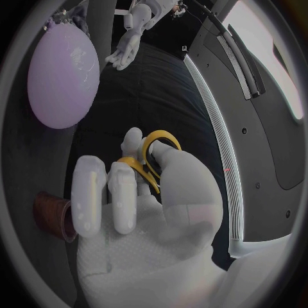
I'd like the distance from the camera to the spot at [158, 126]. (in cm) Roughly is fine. 85
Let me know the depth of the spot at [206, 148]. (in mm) 1066
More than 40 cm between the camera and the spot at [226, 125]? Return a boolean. True
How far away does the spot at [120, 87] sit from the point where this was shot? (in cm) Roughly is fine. 83
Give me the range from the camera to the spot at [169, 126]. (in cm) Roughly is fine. 91
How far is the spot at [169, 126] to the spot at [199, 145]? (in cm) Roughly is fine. 48
